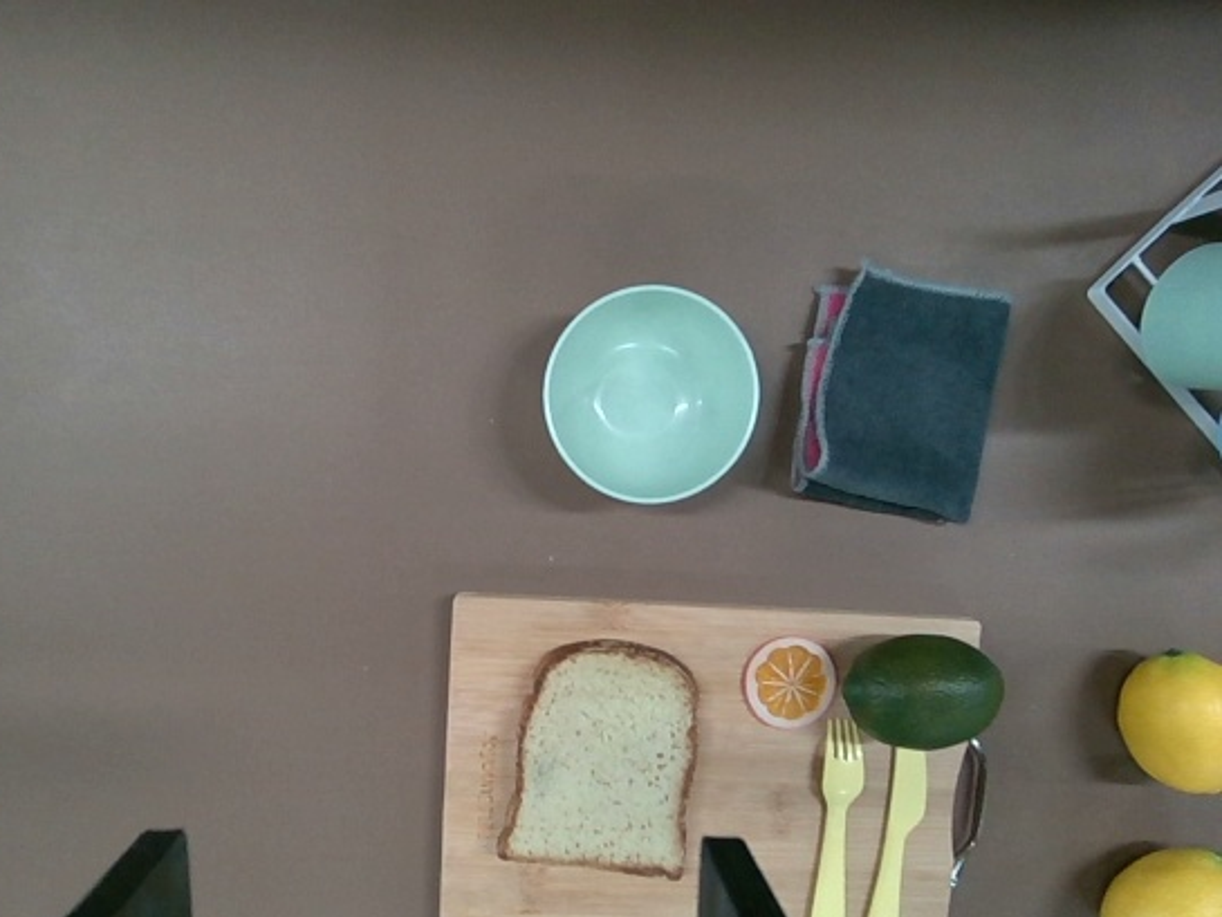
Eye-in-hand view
How broad is the orange slice?
2.2 inches
Please compute the straight-line distance between the orange slice seen at x=790, y=678 and the grey cloth seen at x=904, y=353.
8.2 inches
please estimate depth for the grey cloth
20.2 inches
